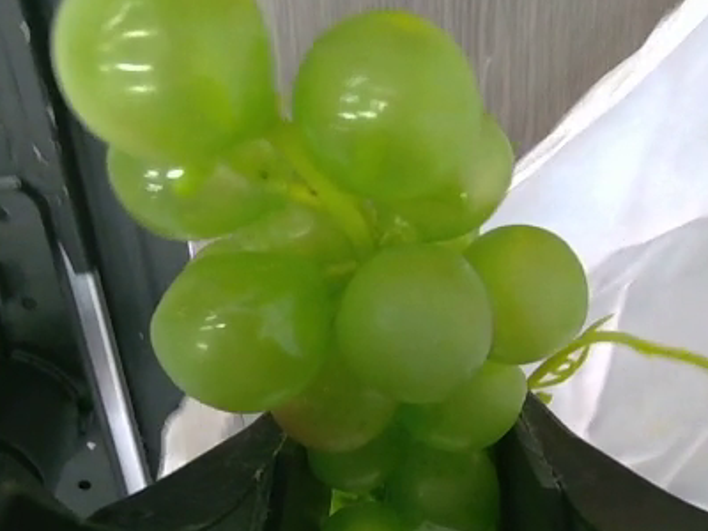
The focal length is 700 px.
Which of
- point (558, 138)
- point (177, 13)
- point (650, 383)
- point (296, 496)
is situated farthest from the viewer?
point (650, 383)

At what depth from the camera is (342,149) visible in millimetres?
80

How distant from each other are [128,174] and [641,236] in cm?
29.0

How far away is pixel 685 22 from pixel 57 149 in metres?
0.27

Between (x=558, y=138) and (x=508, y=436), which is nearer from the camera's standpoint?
(x=508, y=436)

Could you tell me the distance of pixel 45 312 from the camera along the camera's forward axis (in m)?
0.32

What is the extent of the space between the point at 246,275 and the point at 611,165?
263 mm

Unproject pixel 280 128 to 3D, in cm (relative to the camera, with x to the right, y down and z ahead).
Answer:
(-0.9, -1.7, 8.9)

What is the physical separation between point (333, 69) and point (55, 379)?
0.910ft

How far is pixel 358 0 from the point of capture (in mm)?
279

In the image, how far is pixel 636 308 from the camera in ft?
1.11

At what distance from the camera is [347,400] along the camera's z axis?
9.9 centimetres

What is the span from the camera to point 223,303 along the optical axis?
0.09 meters

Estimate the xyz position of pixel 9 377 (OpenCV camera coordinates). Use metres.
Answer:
(-0.141, 0.047, 0.298)

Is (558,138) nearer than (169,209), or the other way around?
(169,209)

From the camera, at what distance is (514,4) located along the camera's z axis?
282mm

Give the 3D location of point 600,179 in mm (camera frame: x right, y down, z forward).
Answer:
(114, -40, 313)

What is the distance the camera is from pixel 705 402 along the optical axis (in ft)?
1.17

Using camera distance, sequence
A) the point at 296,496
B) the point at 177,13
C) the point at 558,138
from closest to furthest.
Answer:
the point at 177,13 → the point at 296,496 → the point at 558,138

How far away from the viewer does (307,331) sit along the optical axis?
8.8 centimetres

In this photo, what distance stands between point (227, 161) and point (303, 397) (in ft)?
0.11

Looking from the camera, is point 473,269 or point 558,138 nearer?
point 473,269

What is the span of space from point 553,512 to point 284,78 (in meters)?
0.24
